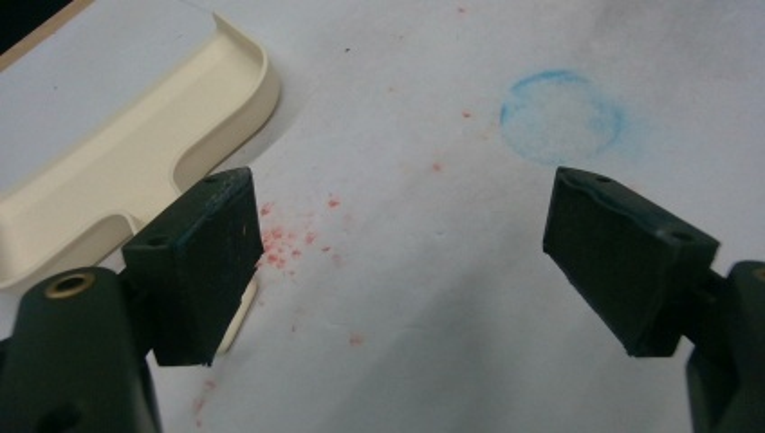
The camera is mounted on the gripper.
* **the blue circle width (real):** 43 millimetres
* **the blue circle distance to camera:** 156 millimetres
